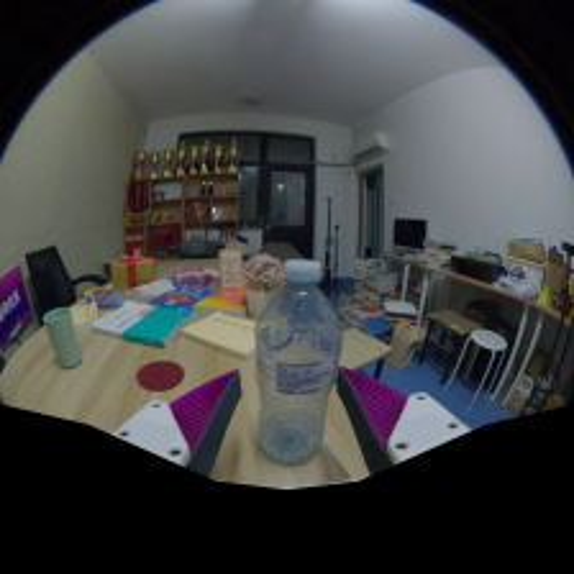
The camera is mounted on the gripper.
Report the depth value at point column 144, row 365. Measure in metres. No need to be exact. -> 0.3 metres.
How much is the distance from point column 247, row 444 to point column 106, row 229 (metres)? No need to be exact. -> 3.1 metres.
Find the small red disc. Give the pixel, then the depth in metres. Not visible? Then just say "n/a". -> column 160, row 377, 0.3 metres
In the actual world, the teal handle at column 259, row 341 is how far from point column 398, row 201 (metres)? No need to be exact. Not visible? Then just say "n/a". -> n/a
